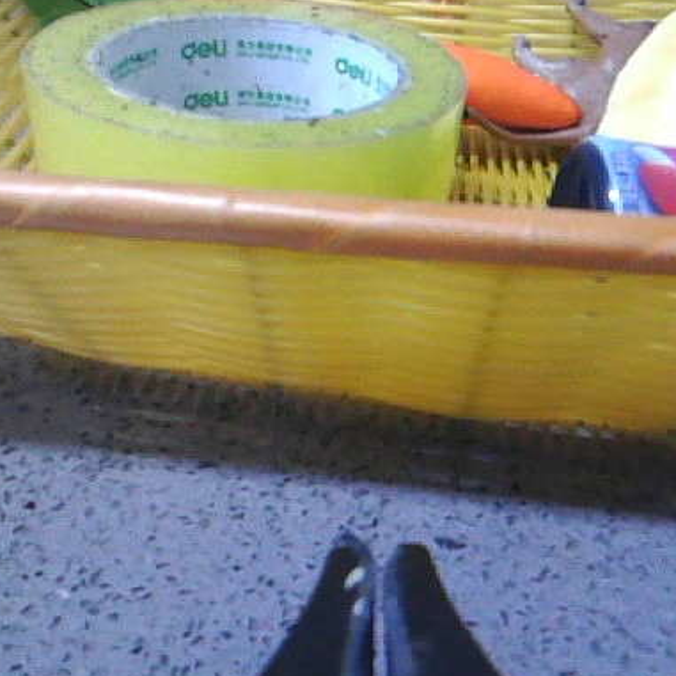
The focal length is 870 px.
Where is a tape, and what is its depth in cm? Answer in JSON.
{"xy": [233, 94], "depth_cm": 26.7}
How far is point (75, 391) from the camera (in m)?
0.204
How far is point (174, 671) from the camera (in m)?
0.149
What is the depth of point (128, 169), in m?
0.188
